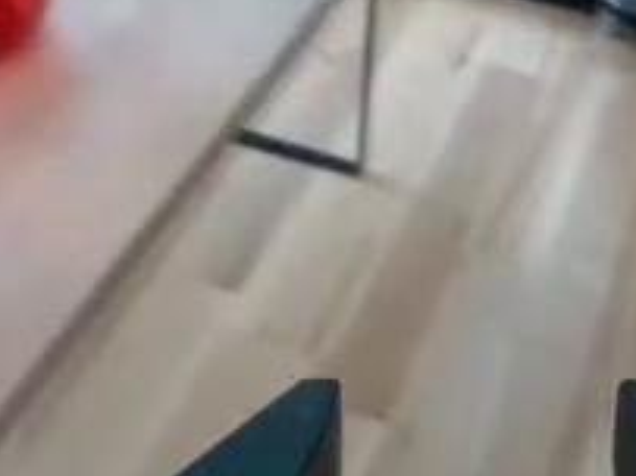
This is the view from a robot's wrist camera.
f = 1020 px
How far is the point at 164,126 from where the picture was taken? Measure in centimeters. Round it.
36cm

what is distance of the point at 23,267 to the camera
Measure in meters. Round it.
0.31m

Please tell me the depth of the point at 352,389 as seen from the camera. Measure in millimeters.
461mm

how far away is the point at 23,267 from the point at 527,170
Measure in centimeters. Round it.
34cm

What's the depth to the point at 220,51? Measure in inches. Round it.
16in

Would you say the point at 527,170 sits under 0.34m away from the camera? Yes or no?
no

